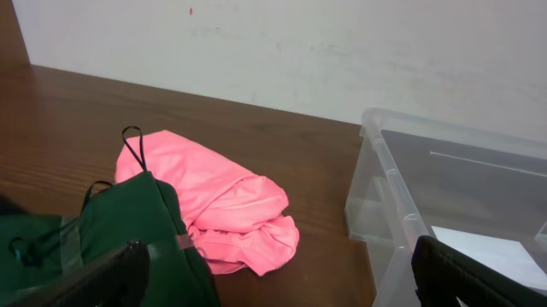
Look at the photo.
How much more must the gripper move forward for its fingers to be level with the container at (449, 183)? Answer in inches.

9.6

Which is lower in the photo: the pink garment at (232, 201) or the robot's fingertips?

the robot's fingertips

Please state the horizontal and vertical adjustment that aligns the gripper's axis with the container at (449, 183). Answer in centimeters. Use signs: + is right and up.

(23.2, -12.5)

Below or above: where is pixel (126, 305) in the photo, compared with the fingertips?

below

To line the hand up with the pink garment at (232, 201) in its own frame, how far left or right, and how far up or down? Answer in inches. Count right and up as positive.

(-1.6, -3.6)

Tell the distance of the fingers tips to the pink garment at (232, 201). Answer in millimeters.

184

